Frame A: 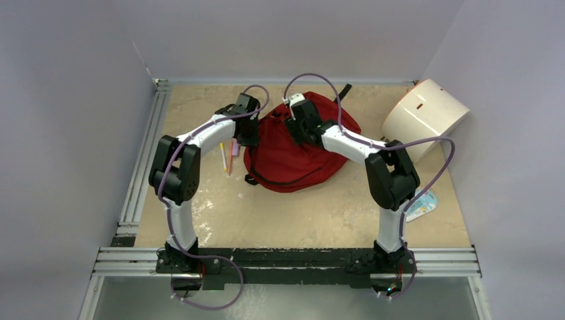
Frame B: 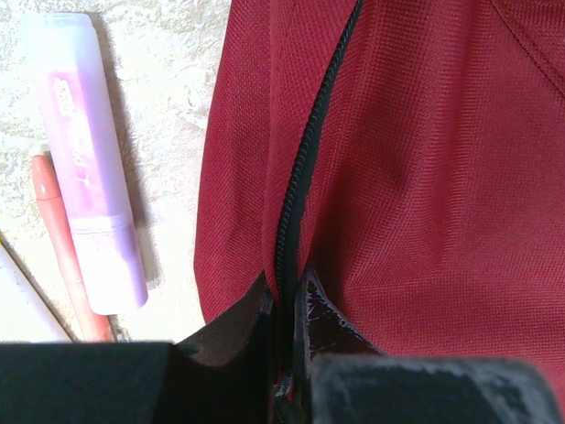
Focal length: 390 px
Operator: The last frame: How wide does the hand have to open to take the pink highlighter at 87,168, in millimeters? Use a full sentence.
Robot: To grasp the pink highlighter at 87,168, the gripper must open about 23 mm.
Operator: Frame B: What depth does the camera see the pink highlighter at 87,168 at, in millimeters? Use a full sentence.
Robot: The pink highlighter at 87,168 lies at roughly 145 mm from the camera.
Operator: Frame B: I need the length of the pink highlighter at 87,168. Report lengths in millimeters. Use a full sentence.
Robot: From one end to the other, the pink highlighter at 87,168 is roughly 116 mm.
